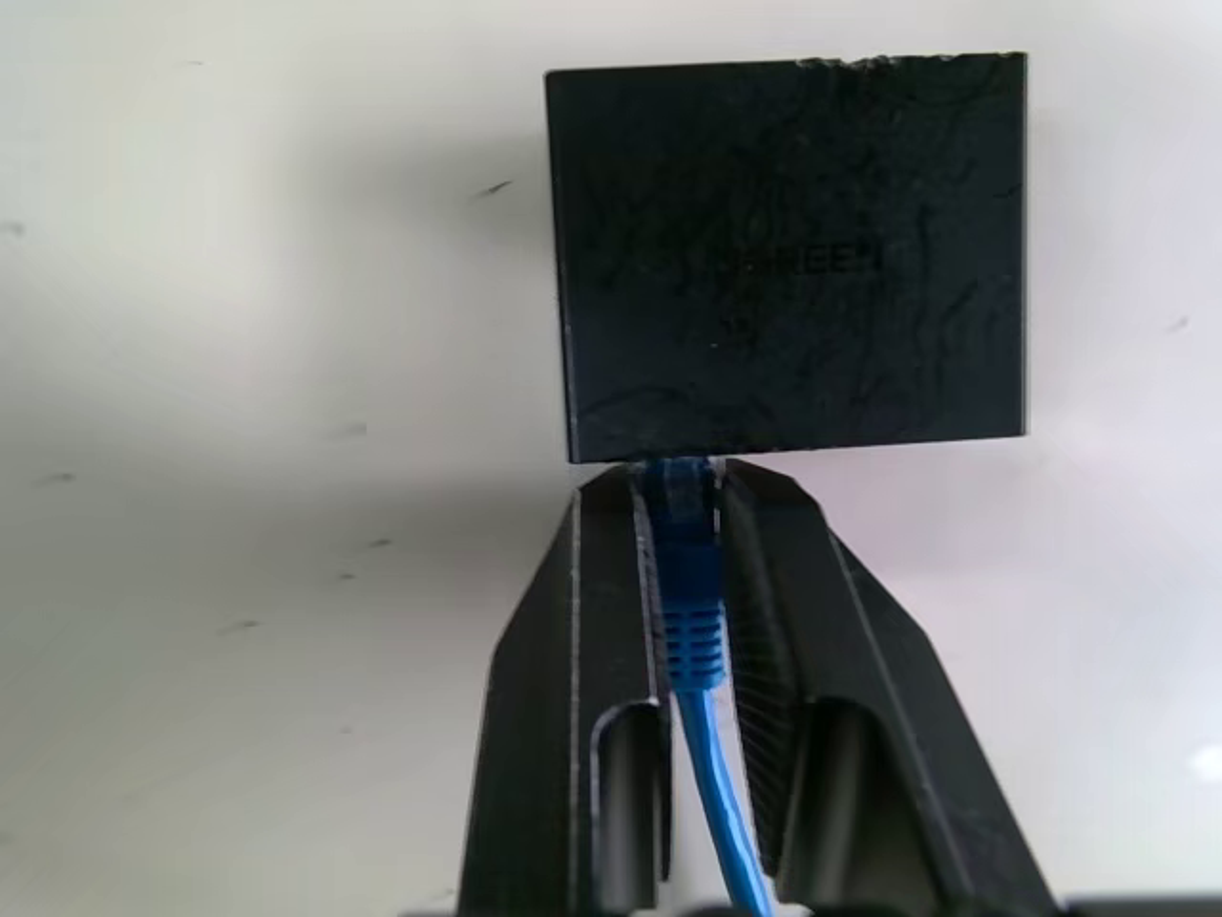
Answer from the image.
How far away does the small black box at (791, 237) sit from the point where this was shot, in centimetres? 7.7 cm
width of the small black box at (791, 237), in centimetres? 4.8 cm
